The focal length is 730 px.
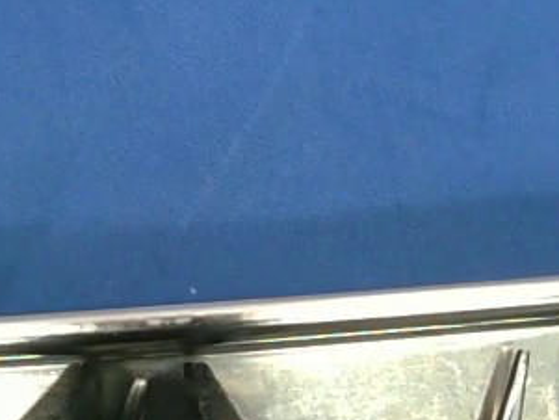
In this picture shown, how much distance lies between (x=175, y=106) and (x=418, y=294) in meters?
0.066

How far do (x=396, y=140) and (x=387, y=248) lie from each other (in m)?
0.024

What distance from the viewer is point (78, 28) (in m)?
0.158

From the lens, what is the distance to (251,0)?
164 millimetres

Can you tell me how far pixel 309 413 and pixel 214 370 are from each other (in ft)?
0.067

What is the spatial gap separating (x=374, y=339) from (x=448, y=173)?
4.1cm

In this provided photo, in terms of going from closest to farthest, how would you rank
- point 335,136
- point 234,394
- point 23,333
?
point 23,333
point 234,394
point 335,136

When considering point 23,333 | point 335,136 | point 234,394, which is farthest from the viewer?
point 335,136

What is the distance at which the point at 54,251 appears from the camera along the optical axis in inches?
5.84

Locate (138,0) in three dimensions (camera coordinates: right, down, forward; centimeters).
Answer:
(-3.2, -4.6, 16.1)

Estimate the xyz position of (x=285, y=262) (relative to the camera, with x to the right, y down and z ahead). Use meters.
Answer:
(0.001, 0.011, 0.154)

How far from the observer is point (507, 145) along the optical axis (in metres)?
0.165

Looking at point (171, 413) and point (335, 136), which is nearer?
point (171, 413)

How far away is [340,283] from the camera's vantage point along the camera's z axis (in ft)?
0.508

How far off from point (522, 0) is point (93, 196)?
0.104 metres

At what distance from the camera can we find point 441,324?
0.143 metres

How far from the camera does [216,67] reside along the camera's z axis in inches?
6.31

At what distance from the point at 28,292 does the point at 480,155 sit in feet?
0.331

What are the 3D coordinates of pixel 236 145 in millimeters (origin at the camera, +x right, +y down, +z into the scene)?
(-10, -14, 157)

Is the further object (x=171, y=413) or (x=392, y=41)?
(x=392, y=41)

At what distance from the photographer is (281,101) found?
0.527 ft

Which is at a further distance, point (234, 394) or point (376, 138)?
point (376, 138)

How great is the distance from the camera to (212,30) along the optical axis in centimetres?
16.2
